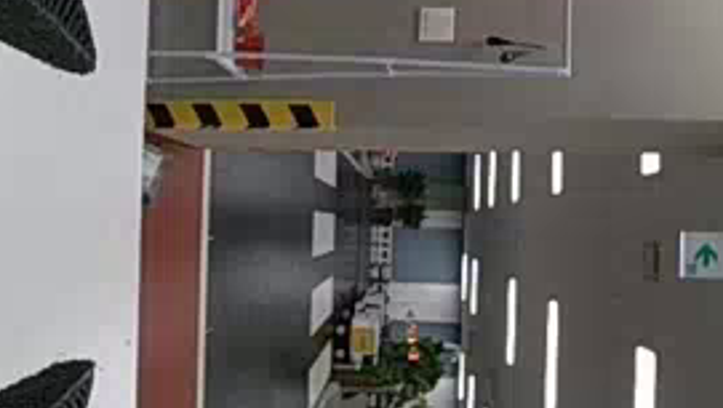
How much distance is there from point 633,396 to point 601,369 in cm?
67.8

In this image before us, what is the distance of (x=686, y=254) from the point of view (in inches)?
114.61

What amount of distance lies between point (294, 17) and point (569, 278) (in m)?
4.617

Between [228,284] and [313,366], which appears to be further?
[313,366]

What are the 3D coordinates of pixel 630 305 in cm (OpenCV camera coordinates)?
(195.0, 74.1, 430.6)

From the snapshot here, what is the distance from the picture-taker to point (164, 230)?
2548mm

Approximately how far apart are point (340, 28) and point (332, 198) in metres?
6.076

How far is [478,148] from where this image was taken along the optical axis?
271.0 centimetres

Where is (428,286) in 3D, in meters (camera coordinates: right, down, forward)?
(1.169, 1.479, 10.374)

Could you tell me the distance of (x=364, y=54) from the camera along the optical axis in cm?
216.0

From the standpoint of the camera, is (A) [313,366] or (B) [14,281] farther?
(A) [313,366]

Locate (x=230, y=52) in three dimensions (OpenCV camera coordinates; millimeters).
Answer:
(-414, -479, 1807)

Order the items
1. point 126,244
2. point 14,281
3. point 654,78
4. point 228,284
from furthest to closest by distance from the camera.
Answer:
1. point 228,284
2. point 654,78
3. point 126,244
4. point 14,281

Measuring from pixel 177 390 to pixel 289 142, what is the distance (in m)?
1.314

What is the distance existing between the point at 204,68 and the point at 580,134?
4.853 ft

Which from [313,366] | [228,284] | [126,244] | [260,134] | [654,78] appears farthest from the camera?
[313,366]

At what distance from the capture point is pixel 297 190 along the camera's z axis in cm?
568.8

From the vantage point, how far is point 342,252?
9343 millimetres

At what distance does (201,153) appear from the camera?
3023mm

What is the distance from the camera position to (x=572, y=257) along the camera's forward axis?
19.219 feet

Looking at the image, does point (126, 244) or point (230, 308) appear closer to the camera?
point (126, 244)

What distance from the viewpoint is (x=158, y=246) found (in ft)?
8.223

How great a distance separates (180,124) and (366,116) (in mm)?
744
